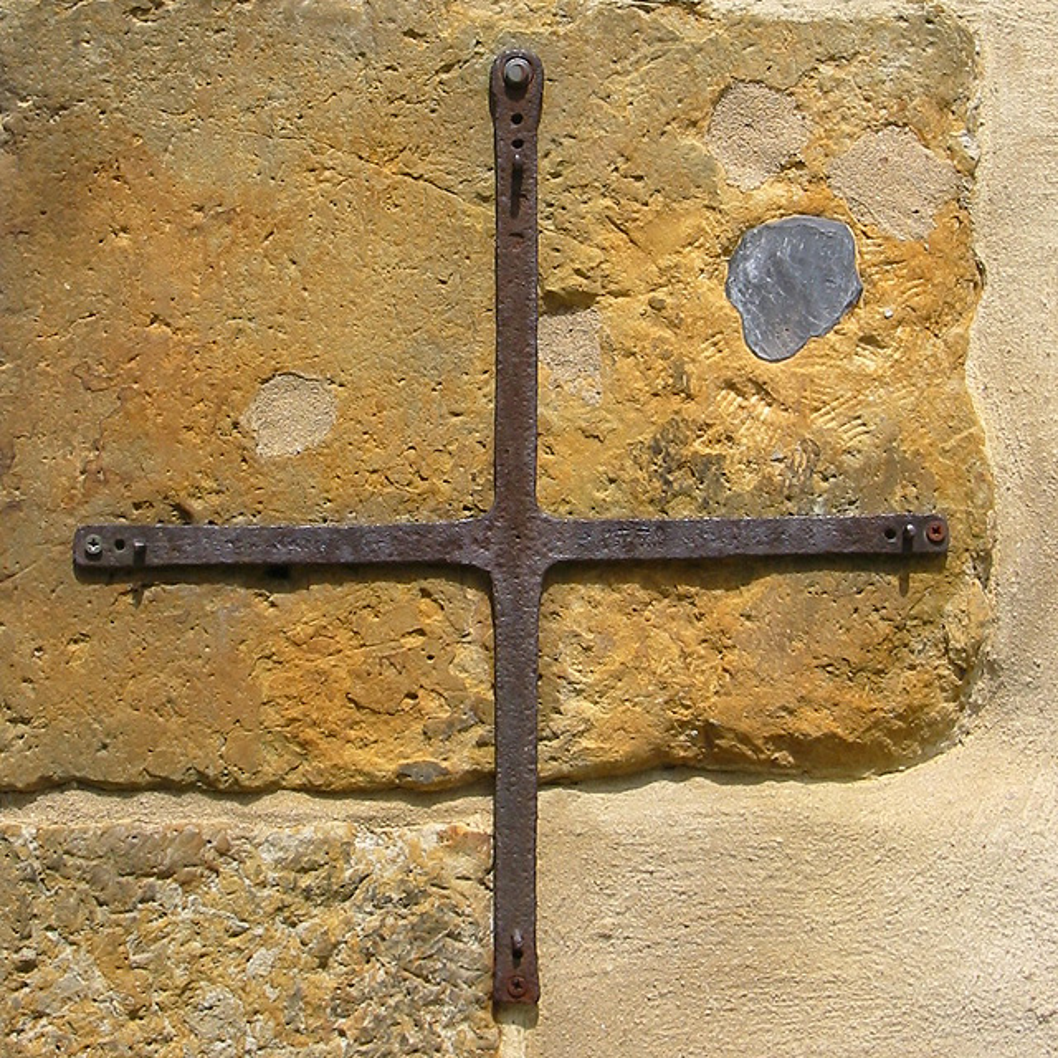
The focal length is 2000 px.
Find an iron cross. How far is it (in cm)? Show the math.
Location: (509, 526)
Opposite edges: (496, 1002), (529, 57)
Apparent size = √((529 − 496)² + (1002 − 57)²) = 946 px
Real size ≈ 52.5 cm
Depth = focal length × real size / apparent size = 2000 × 52.5 / 946 = 111.0 cm
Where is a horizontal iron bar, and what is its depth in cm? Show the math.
Location: (498, 546)
Opposite edges: (75, 546), (941, 533)
Apparent size = √((941 − 75)² + (546 − 533)²) = 866 px
Real size ≈ 48.0 cm
Depth = focal length × real size / apparent size = 2000 × 48.0 / 866 = 110.9 cm
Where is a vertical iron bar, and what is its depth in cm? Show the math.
Location: (516, 521)
Opposite edges: (516, 52), (516, 997)
Apparent size = 997 − 52 = 945 px
Real size ≈ 52.5 cm
Depth = focal length × real size / apparent size = 2000 × 52.5 / 945 = 111.1 cm
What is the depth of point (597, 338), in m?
1.127
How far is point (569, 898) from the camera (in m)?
1.113
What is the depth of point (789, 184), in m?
1.132
